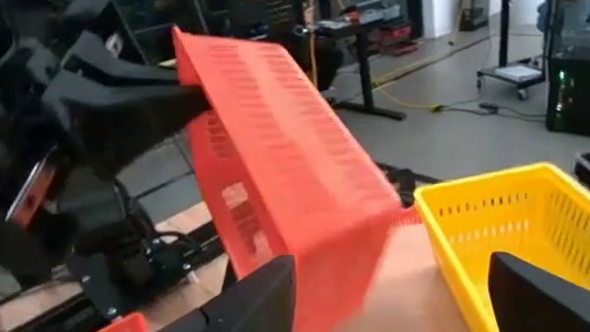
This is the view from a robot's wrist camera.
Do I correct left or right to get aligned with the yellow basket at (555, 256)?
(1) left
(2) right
2
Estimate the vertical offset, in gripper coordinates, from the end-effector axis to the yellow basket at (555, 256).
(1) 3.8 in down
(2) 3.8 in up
1
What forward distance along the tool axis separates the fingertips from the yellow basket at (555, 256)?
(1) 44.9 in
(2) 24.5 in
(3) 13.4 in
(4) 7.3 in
4
